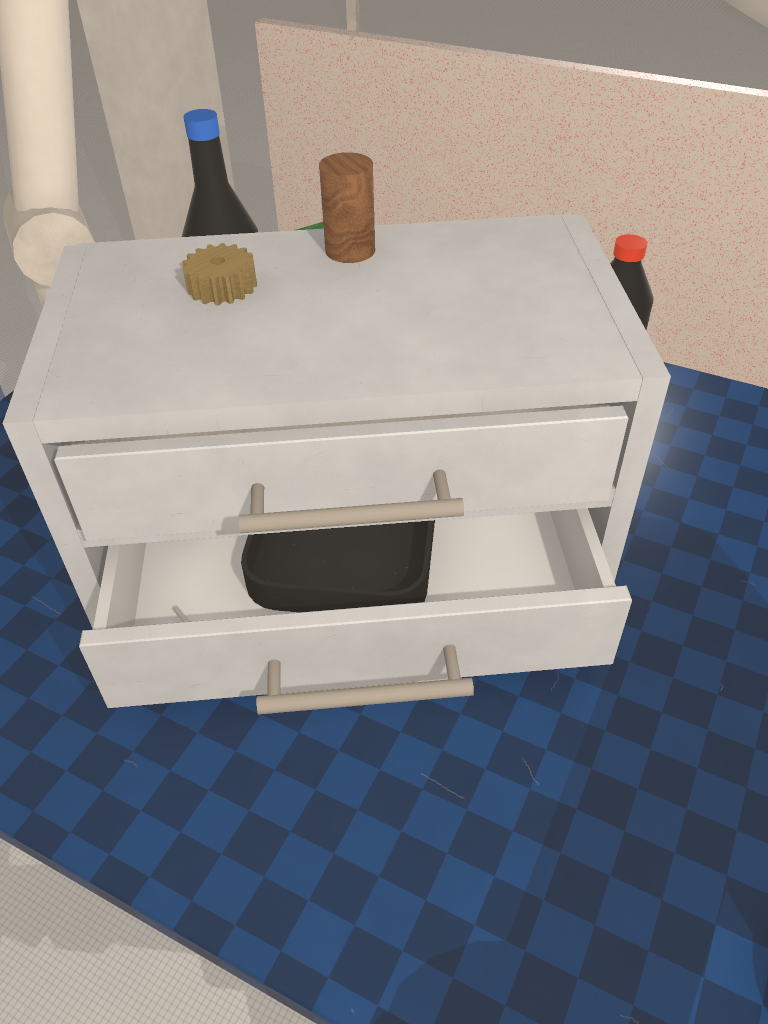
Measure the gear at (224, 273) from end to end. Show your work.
Physical size ≈ 4.6 cm
Edges: (185, 279), (254, 269)
Apparent size = sqrt((254 - 185)^2 + (279 - 269)^2) = 70 px
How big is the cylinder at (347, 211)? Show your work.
Physical size ≈ 7.2 cm
Edges: (345, 152), (349, 262)
Apparent size = sqrt((349 - 345)^2 + (262 - 152)^2) = 110 px
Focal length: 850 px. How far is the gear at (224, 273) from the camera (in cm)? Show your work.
Distance = focal length * physical size / apparent size = 850 * 4.6 / 70 = 55.9 cm
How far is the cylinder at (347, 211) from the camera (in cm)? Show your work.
Distance = focal length * physical size / apparent size = 850 * 7.2 / 110 = 55.6 cm
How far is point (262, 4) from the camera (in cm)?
425.4
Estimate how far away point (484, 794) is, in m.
0.630
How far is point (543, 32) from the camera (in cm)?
387.5
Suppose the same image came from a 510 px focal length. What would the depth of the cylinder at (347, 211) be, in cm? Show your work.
Distance = focal length * physical size / apparent size = 510 * 7.2 / 110 = 33.4 cm
